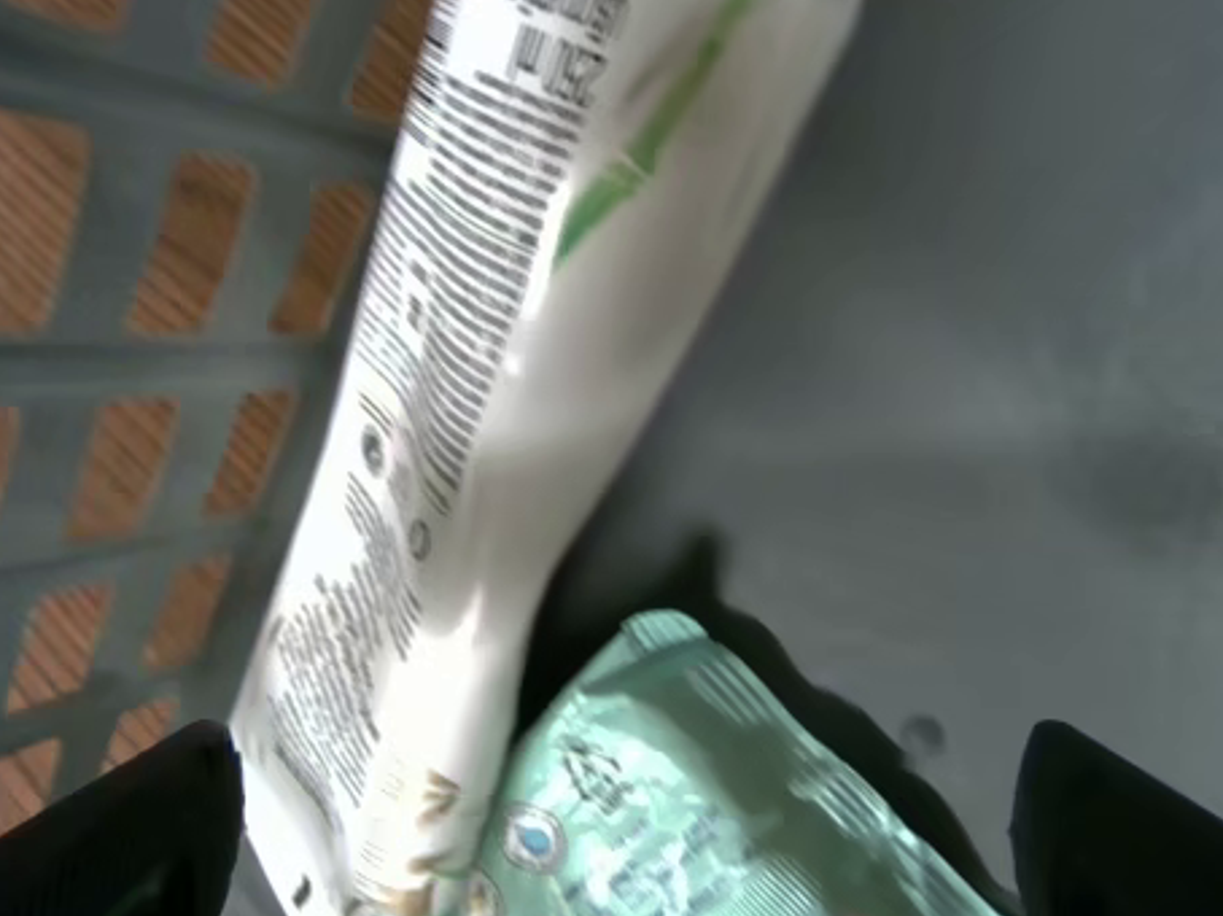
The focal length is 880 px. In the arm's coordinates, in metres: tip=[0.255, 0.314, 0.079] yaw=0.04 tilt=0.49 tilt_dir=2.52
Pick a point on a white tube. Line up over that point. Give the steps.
White tube: pixel (615, 92)
Spot straight below the gripper: (739, 615)
Gap right in the picture: about -0.002 m
Gap up in the picture: about 0.071 m
Picture right, in the arm's axes = (cos(yaw), sin(yaw)) = (cos(0.04), sin(0.04)) = (0.999, 0.040)
Picture up, in the arm's axes = (-sin(yaw), cos(yaw)) = (-0.040, 0.999)
Move = gap right * picture right + gap up * picture up = -0.002 * (0.999, 0.040) + 0.071 * (-0.040, 0.999) = (-0.005, 0.071) m
Target = tip + move = (0.255, 0.314) + (-0.005, 0.071) = (0.250, 0.385) m
Distance to move = sqrt((-0.005)^2 + 0.071^2) = 0.071 m
Lined up already (within 0.02 m)? 0.071 >= 0.02, so no
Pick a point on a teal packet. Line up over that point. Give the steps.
Teal packet: pixel (685, 828)
Spot straight below the gripper: (739, 615)
Gap right in the picture: about -0.002 m
Gap up in the picture: about -0.029 m
Picture right, in the arm's axes = (cos(yaw), sin(yaw)) = (cos(0.04), sin(0.04)) = (0.999, 0.040)
Picture up, in the arm's axes = (-sin(yaw), cos(yaw)) = (-0.040, 0.999)
Move = gap right * picture right + gap up * picture up = -0.002 * (0.999, 0.040) + (-0.029) * (-0.040, 0.999) = (-0.001, -0.029) m
Target = tip + move = (0.255, 0.314) + (-0.001, -0.029) = (0.254, 0.285) m
Distance to move = sqrt((-0.001)^2 + (-0.029)^2) = 0.029 m
Lined up already (within 0.02 m)? 0.029 >= 0.02, so no
